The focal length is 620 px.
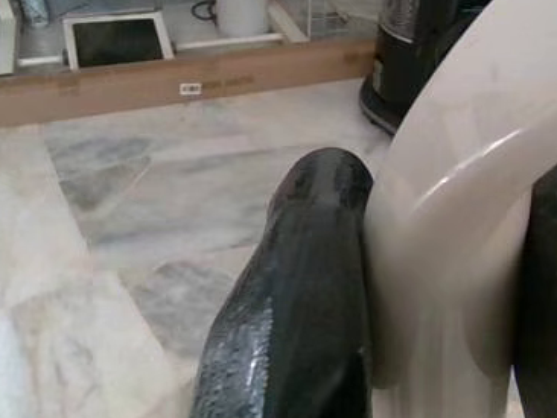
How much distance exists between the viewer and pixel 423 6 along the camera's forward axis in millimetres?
1192

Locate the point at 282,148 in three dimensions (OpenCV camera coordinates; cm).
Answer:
(1.1, -13.9, 135.9)

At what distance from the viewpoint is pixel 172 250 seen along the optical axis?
1116 mm

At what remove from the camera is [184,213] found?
46.96 inches

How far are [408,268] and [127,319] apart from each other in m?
0.976

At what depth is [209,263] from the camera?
1087 millimetres

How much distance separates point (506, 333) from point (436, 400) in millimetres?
14

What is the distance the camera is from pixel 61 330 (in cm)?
98.5

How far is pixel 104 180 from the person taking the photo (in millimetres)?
1280

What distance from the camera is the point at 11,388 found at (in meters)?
0.912

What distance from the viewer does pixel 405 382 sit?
3.08 inches

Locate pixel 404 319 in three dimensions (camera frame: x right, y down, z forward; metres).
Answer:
(0.015, 0.013, 0.071)

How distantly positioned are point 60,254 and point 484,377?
111.2 cm

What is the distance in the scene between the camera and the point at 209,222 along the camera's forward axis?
46.14 inches

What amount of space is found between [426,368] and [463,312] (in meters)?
0.011

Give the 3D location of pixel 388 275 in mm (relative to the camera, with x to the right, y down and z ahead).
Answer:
(13, 8, 68)
